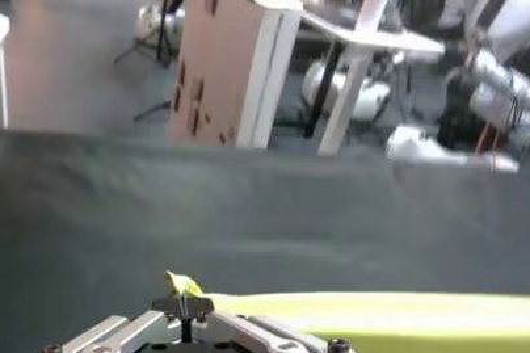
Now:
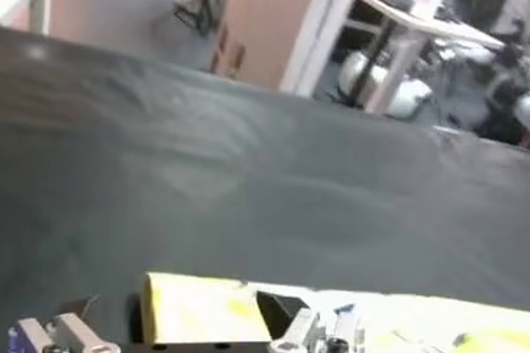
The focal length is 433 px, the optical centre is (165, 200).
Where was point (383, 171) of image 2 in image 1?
[340, 218]
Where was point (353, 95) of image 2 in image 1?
[318, 104]
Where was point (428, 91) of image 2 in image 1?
[387, 91]
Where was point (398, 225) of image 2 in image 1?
[357, 278]
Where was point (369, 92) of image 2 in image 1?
[332, 100]
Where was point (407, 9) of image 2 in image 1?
[351, 26]
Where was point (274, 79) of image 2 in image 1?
[235, 111]
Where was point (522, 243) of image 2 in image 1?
[479, 274]
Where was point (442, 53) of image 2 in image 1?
[393, 58]
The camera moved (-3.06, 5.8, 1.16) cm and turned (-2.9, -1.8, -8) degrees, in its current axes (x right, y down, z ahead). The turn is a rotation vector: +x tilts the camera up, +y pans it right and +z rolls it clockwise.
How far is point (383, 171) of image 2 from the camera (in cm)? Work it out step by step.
Same point in image 1: (340, 218)
Lens distortion: small
Without the rotation = (340, 218) rotated by (2.9, 1.8, 8) degrees = (353, 222)
Shift in y = 222 - 171 = 51 px
Pixels from centre = 222 - 200 = 22 px
Depth = (focal length * move down - pixels from centre * move ahead) / shift = (433 * 5.8 - 22 * 1.16) / 51 = (2511.4 - 25.52) / 51 = 2485.88 / 51 = 48.7 cm
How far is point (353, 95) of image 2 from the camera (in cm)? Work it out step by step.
Same point in image 1: (318, 104)
Lens distortion: small
Without the rotation = (318, 104) rotated by (2.9, 1.8, 8) degrees = (349, 103)
Shift in y = 103 - 95 = 8 px, too small to triangulate
Estimated depth ≈ 246.4 cm
